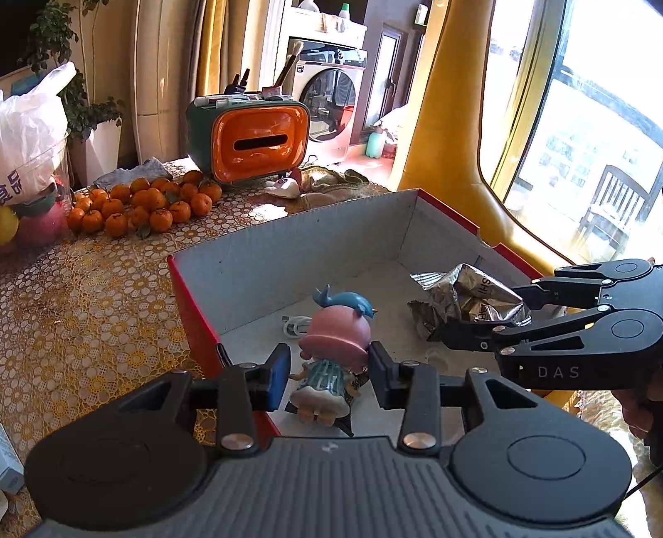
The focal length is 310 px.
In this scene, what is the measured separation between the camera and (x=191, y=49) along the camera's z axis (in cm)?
101.5

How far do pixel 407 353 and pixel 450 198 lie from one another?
0.481 metres

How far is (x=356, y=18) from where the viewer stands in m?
1.536

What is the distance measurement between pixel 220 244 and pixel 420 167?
1.930 ft

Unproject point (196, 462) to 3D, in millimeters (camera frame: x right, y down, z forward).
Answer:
(-27, 38, 48)

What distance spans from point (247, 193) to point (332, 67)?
58.01 inches

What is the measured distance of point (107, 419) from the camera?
0.182 feet

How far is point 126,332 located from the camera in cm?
25.8

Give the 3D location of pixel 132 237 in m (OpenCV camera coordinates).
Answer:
(-0.277, -0.046, 0.369)

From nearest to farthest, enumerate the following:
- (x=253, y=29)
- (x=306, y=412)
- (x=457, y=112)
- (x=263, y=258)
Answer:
(x=306, y=412) < (x=263, y=258) < (x=457, y=112) < (x=253, y=29)

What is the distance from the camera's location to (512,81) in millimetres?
672

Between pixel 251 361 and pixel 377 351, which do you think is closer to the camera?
pixel 377 351

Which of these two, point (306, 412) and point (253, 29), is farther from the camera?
point (253, 29)

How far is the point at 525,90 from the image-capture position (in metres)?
0.663

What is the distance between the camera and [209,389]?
85mm

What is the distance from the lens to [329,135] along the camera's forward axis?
1871 mm

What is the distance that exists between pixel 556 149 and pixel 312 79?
1.792 m
